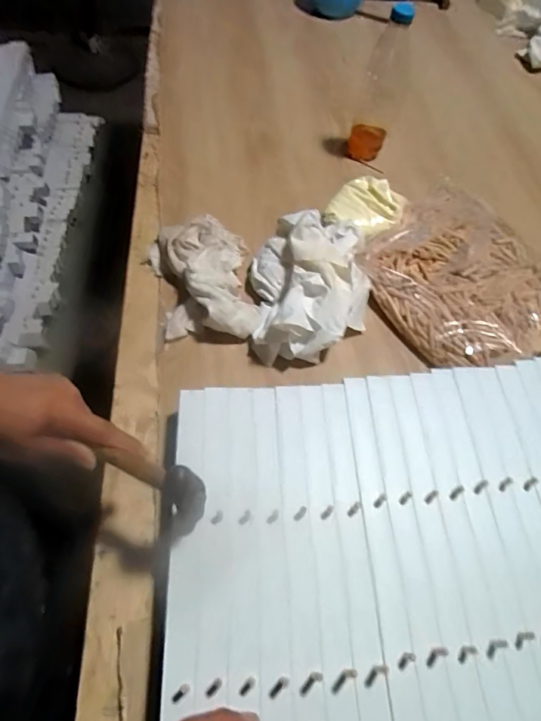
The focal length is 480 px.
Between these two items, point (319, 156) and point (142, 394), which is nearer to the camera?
point (142, 394)

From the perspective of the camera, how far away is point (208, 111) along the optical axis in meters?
0.900

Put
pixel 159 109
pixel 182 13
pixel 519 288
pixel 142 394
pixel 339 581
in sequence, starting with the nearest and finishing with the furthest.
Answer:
pixel 339 581 → pixel 142 394 → pixel 519 288 → pixel 159 109 → pixel 182 13

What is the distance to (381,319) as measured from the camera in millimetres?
628

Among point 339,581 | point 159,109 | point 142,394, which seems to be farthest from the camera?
point 159,109

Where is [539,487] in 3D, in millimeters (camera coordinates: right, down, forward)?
(267, 126, 473)

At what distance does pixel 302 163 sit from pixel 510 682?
0.736 metres

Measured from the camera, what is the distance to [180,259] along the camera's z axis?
0.633m

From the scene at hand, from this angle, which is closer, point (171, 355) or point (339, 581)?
point (339, 581)

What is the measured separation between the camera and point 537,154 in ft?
3.011

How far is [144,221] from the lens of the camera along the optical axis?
69.4cm

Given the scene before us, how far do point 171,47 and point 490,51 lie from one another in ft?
2.284

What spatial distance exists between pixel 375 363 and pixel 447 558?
0.807 feet

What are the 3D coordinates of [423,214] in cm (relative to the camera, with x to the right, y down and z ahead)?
(23.0, -22.0, 71.6)

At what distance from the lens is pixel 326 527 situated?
1.462 feet

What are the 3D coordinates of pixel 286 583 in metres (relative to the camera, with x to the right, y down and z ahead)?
(0.014, 0.197, 0.421)

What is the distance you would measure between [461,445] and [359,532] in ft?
0.465

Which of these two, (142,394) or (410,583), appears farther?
(142,394)

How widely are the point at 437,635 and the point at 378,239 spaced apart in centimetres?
48.1

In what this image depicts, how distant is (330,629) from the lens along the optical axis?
1.318 feet

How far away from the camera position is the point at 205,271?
0.619 meters

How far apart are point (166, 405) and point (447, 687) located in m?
0.377

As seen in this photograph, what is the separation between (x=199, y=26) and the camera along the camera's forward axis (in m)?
1.051
